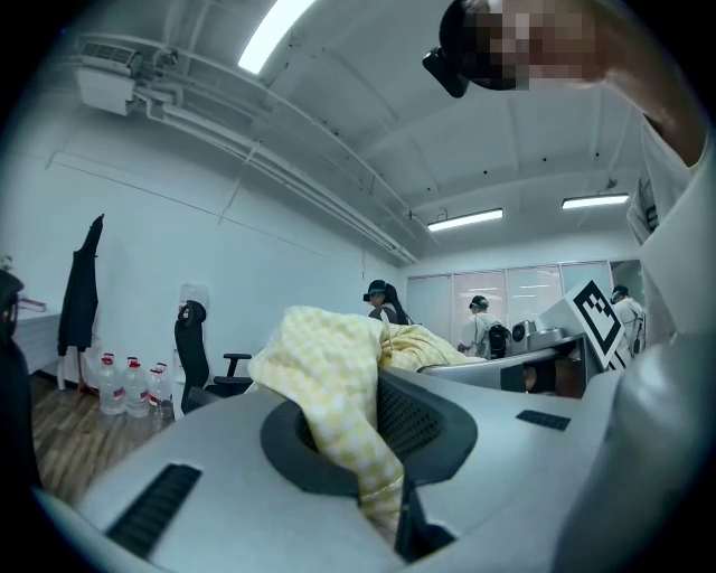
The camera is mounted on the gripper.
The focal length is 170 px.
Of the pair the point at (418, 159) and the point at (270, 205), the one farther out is the point at (418, 159).
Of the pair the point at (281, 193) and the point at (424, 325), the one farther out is the point at (424, 325).
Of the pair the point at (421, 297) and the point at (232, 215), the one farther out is the point at (421, 297).
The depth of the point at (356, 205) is 2.89 meters.
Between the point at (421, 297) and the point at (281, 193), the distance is 3.24 meters.
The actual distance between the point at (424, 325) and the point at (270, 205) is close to 3.46 meters.
